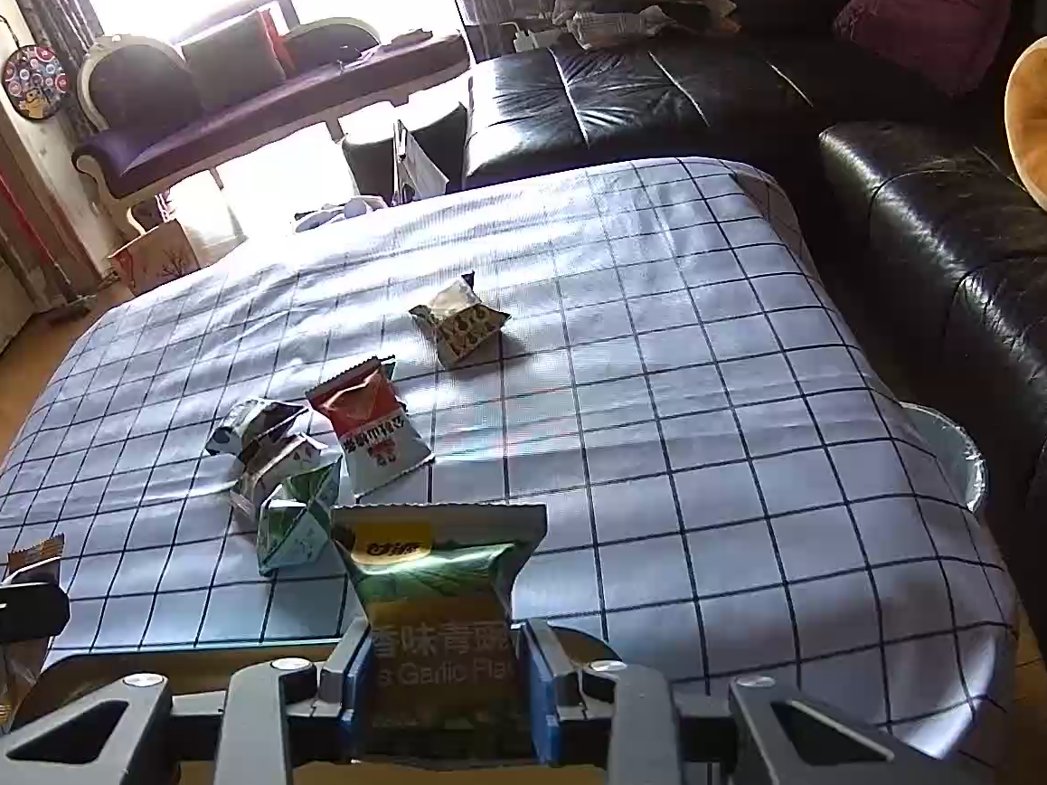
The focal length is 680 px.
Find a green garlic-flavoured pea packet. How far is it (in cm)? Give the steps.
Location: (441, 603)
Endpoints: (438, 505), (438, 759)
Apparent size = 759 - 505 = 254 px
Real size ≈ 5.1 cm
Distance from the camera = focal length × real size / apparent size = 680 × 5.1 / 254 = 13.7 cm
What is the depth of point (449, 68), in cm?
226.6
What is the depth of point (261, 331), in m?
0.50
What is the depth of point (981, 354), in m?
0.65
